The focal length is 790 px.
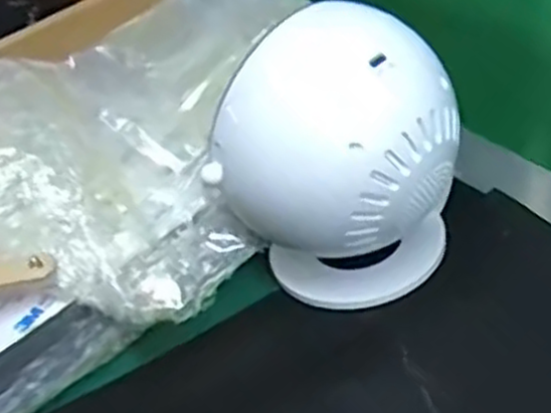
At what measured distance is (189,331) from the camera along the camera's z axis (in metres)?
0.373

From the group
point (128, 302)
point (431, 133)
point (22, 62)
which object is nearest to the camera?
point (431, 133)

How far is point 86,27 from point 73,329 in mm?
178

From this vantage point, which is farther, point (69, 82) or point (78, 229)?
point (69, 82)

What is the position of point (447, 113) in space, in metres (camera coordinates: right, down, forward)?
(0.071, -0.038, 0.318)

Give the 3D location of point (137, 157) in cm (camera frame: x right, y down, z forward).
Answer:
(-6.6, -2.4, 40.0)

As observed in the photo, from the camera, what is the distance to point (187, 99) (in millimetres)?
417

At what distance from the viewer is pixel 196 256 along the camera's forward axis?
0.357m

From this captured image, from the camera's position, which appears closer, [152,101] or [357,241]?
[357,241]

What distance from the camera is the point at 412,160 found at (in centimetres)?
30.3

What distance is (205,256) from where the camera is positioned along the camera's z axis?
357mm

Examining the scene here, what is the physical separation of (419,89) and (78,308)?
6.76 inches

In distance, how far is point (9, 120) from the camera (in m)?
0.386

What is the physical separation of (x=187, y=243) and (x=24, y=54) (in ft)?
0.464

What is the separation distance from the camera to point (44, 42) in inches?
17.09

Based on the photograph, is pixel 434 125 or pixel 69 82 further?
pixel 69 82

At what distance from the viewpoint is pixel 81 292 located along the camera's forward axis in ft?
1.132

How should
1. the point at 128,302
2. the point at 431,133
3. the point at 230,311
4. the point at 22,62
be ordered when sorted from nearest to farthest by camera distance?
the point at 431,133 → the point at 128,302 → the point at 230,311 → the point at 22,62

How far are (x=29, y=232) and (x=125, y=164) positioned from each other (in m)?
0.062

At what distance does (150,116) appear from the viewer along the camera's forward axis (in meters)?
0.412

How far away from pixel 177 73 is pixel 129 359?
154 mm

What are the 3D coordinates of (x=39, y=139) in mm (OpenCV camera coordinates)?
(-106, -30, 382)

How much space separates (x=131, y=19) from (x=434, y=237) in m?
0.215
